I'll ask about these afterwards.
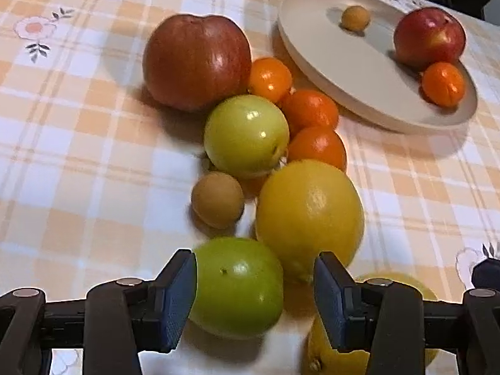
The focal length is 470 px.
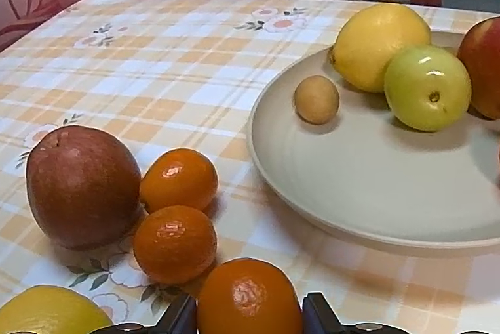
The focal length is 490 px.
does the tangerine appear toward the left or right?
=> Left
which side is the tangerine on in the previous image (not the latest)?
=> Right
